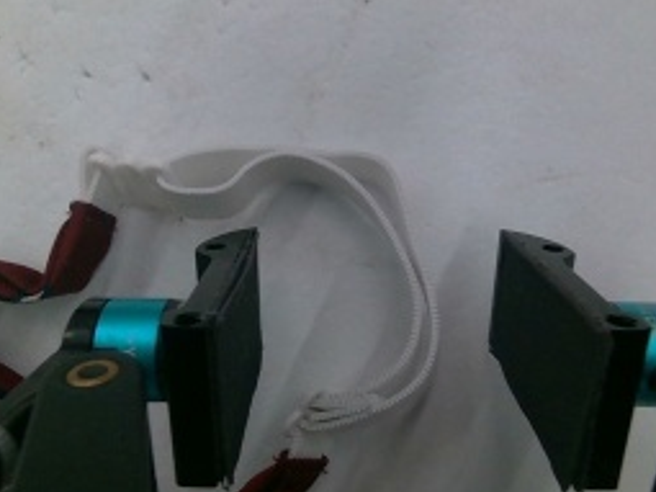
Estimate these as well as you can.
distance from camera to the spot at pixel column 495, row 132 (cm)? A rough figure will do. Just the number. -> 12
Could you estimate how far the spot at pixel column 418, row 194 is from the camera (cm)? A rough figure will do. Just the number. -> 12
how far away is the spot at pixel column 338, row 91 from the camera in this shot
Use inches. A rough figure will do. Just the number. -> 5
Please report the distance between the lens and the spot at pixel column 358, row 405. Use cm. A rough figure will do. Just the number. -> 10
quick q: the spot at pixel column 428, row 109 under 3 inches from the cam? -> No.
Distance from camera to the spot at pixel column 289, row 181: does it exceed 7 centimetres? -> Yes.
